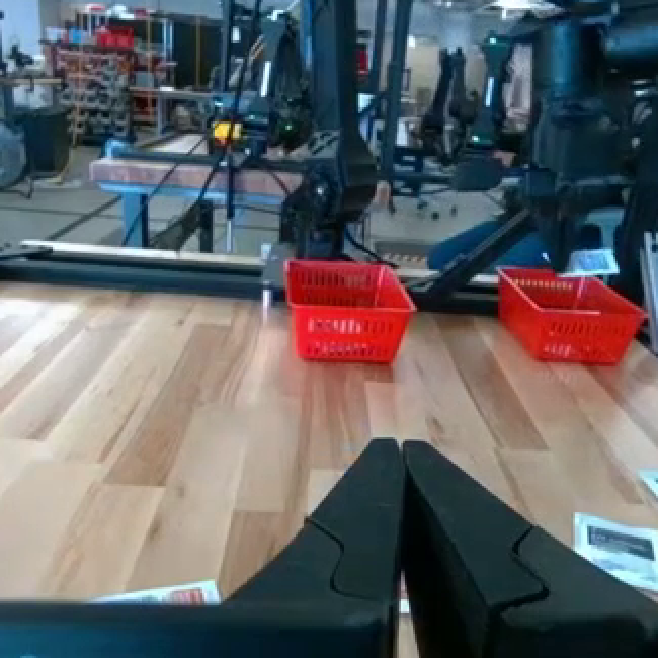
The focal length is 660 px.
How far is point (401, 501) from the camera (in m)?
0.081
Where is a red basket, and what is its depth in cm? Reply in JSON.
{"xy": [347, 288], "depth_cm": 71.4}
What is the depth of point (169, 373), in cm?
56.3
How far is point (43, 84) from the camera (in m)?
4.031
